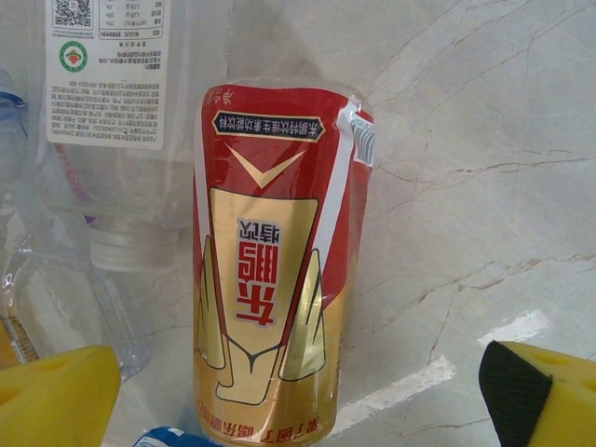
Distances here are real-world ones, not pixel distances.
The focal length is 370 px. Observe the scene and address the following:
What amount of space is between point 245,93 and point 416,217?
10.1cm

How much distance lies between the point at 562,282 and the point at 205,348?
0.523ft

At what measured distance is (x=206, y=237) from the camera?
13.4cm

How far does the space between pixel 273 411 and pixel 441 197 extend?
119 mm

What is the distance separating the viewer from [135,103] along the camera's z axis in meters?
0.151

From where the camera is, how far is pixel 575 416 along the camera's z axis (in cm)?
6.4

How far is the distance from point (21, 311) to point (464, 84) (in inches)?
9.16

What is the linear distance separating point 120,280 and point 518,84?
0.233m

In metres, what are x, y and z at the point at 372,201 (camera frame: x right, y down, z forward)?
(0.039, -0.011, 0.181)

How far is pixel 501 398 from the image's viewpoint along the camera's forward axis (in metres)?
0.085

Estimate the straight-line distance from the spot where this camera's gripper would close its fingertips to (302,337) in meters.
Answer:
0.039

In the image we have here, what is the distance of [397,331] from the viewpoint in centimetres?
18.4

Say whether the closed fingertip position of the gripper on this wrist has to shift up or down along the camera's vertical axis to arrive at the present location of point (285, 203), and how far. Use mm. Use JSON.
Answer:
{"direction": "up", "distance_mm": 42}

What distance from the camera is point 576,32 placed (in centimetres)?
15.4

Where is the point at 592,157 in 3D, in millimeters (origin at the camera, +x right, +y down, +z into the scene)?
(130, -29, 157)

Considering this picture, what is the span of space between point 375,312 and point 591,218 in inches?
4.13

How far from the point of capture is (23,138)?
0.224 m

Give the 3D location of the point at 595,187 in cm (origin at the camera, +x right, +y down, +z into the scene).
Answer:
(13.2, -1.6, 15.8)

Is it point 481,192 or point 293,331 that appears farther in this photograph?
point 481,192

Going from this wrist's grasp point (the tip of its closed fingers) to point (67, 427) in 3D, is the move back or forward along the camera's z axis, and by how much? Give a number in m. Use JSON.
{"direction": "back", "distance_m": 0.019}

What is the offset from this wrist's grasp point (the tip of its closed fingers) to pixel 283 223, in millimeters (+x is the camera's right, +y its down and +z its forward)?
(-5, -36, 32)

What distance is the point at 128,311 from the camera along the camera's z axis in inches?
8.69

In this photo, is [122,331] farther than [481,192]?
Yes

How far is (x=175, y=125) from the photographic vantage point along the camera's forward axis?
0.146 meters

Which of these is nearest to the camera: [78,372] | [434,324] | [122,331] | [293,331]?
[78,372]

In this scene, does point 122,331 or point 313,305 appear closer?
point 313,305

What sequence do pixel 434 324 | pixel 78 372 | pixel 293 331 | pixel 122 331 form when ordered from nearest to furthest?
pixel 78 372 < pixel 293 331 < pixel 434 324 < pixel 122 331
